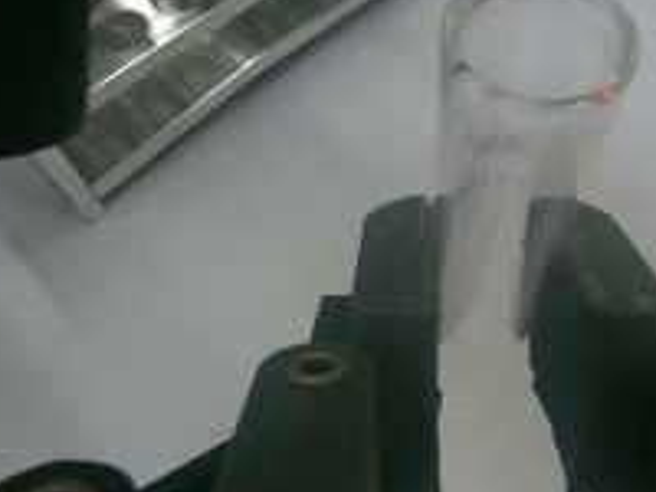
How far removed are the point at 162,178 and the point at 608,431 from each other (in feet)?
0.656

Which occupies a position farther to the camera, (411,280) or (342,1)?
(342,1)

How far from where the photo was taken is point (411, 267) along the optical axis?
0.085 meters

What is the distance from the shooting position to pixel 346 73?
0.872 ft

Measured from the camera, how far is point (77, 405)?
209 mm

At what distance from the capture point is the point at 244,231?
0.233 meters

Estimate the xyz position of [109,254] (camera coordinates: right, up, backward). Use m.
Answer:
(-0.067, -0.003, -0.237)

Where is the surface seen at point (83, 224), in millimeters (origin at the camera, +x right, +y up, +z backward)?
(-78, 7, -246)

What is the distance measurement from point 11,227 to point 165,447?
99 mm

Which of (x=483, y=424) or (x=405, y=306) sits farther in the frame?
(x=483, y=424)

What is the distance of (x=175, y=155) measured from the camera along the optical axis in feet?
0.840

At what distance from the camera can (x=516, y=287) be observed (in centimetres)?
8.5

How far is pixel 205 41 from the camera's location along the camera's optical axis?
24.5 cm

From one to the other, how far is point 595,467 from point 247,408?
0.040m

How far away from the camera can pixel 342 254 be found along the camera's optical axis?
0.729ft

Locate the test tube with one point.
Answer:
[526,119]

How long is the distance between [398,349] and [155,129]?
18.5 cm

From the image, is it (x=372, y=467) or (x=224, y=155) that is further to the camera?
(x=224, y=155)
